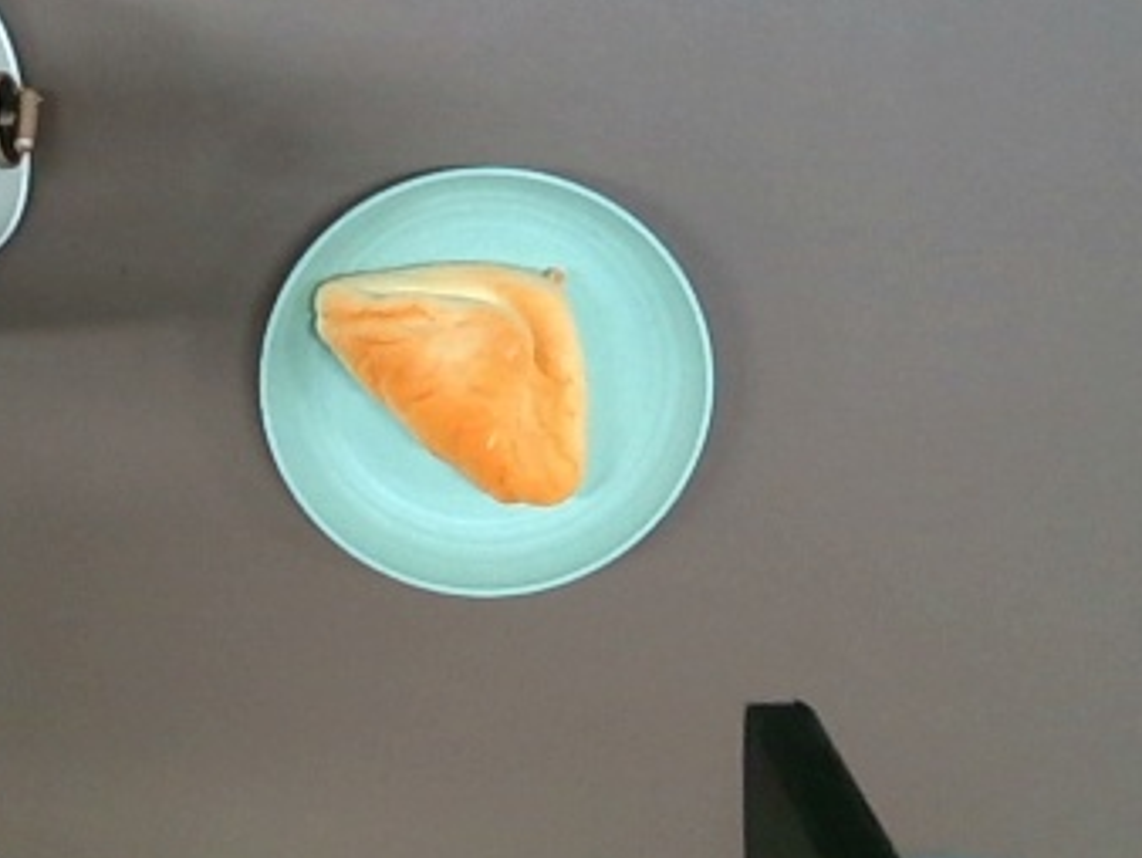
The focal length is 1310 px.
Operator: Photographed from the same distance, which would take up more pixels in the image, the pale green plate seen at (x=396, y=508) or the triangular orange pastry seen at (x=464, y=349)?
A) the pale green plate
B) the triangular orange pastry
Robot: A) the pale green plate
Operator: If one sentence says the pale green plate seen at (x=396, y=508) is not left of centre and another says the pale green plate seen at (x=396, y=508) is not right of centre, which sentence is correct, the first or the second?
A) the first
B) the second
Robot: B) the second
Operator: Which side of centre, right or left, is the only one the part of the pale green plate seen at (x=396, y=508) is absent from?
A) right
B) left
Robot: A) right
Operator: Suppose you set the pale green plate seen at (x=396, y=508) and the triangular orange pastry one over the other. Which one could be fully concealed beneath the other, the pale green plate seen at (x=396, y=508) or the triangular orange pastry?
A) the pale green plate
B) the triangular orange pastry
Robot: B) the triangular orange pastry
